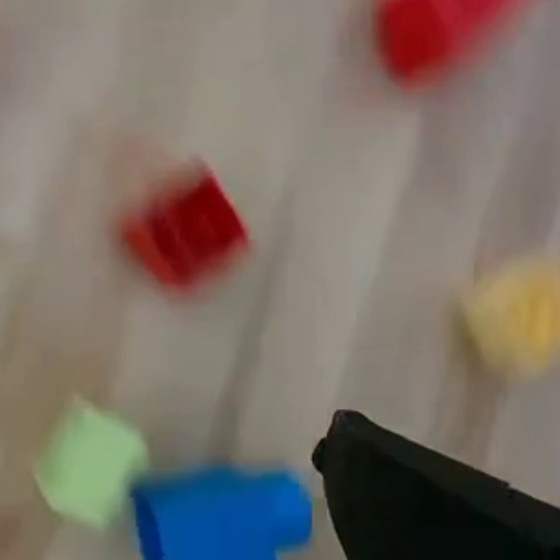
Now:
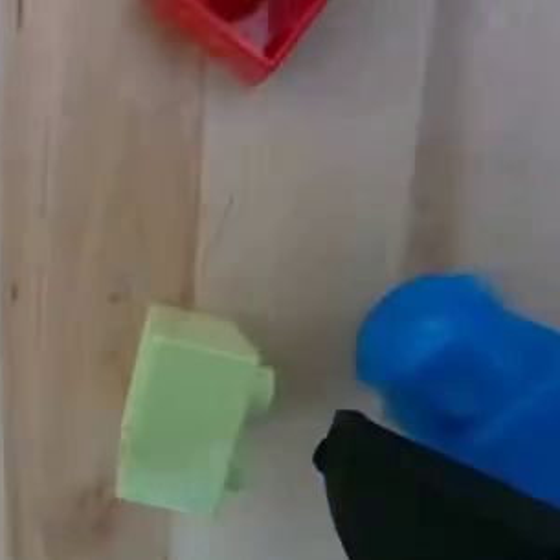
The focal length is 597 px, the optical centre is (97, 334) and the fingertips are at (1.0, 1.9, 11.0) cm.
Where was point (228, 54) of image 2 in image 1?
[158, 270]
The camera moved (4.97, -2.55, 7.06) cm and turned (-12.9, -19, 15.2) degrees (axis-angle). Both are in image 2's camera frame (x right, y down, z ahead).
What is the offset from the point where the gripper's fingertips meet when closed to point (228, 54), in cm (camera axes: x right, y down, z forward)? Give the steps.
Same point in image 1: (158, 270)
Lens distortion: small
Corrected for the turn = (158, 270) rotated by (12.9, 19, -15.2) degrees = (339, 70)
Disparity in x = 339 - 228 = 111 px
Pixels from centre = 339 - 97 = 242 px
Depth = (focal length · move right - pixels from centre · move ahead) / disparity = (597 · 4.97 - 242 · 7.06) / 111 = (2967.09 - 1708.52) / 111 = 1258.57 / 111 = 11.3 cm
Right of the camera = (x - centre x) · depth / focal length = (228 - 97) · 11.3 / 597 = 2.5 cm
Down from the camera = (y - centre y) · depth / focal length = (54 - 334) · 11.3 / 597 = -5.3 cm
Offset = (right, down, depth) - fingertips = (2.5, -5.3, 11.3) - (1.0, 1.9, 11.0) = (1.5, -7.2, 0.3) cm
If I closed now, would that point be between the fingertips? no
